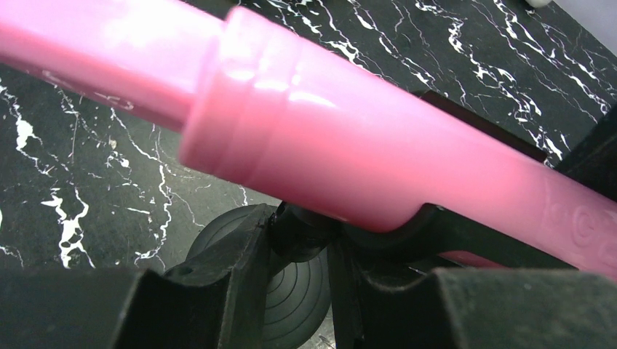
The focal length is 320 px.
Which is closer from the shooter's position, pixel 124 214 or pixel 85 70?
pixel 85 70

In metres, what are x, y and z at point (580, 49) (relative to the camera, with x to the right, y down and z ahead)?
(0.411, -0.189, 0.460)

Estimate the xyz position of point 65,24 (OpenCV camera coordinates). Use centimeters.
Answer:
(-4.4, -2.9, 5.8)

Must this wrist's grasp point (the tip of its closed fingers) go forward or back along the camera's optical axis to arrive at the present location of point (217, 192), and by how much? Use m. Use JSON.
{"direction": "forward", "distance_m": 0.117}

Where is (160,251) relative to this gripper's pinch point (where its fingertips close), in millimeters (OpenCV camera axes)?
(-106, 39, 89)

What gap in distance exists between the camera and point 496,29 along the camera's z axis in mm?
440

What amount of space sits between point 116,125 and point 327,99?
0.27m

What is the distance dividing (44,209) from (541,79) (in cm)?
56.6

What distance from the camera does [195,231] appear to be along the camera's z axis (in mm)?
250

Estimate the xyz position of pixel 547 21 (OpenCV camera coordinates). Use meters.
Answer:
(0.373, -0.238, 0.474)

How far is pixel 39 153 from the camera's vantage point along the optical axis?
0.823 ft

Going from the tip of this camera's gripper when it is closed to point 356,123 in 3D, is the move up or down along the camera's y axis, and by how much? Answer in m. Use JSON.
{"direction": "up", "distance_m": 0.029}

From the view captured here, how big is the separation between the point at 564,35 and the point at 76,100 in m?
0.64

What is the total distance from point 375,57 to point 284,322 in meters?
0.30

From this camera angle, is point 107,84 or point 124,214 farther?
point 124,214

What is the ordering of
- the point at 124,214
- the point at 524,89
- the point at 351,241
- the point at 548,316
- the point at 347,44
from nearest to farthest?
the point at 548,316 → the point at 351,241 → the point at 124,214 → the point at 347,44 → the point at 524,89

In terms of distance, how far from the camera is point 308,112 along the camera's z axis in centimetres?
6.2

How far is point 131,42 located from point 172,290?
51mm

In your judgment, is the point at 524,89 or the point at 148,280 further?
the point at 524,89

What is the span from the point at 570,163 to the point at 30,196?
12.83 inches

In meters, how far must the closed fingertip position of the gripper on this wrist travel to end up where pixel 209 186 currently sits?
0.14

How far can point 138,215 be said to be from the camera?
0.25 metres

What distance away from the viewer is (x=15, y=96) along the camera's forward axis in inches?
10.48

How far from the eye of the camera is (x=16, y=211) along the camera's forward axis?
23.1 centimetres

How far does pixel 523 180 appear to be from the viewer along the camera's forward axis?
72 mm

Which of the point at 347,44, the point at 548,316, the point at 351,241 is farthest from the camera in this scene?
the point at 347,44

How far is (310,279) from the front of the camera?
0.801 ft
